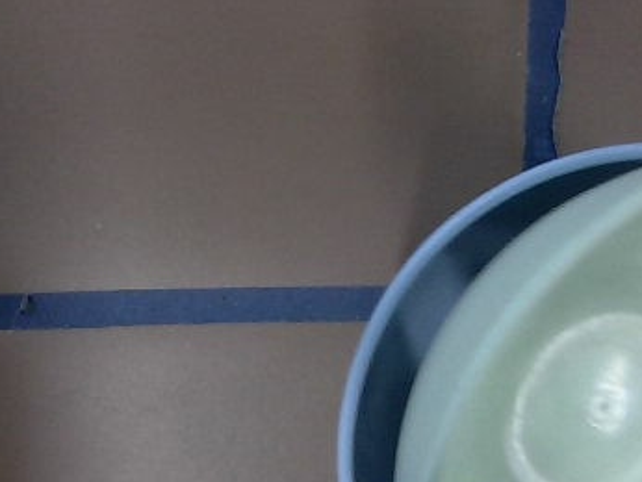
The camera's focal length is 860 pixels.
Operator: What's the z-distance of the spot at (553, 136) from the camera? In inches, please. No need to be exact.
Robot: Approx. 9 in.
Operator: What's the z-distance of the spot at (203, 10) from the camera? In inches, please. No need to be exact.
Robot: Approx. 9 in.
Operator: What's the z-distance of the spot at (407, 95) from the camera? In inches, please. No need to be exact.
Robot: Approx. 9 in.
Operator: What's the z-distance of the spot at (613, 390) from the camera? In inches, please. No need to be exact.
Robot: Approx. 9 in.
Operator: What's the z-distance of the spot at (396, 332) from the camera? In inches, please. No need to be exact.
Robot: Approx. 9 in.
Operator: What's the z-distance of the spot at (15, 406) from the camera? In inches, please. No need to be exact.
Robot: Approx. 10 in.
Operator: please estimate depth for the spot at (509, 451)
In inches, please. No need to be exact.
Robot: Approx. 9 in.
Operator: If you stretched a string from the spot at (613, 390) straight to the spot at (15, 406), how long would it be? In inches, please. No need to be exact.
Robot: Approx. 6 in.
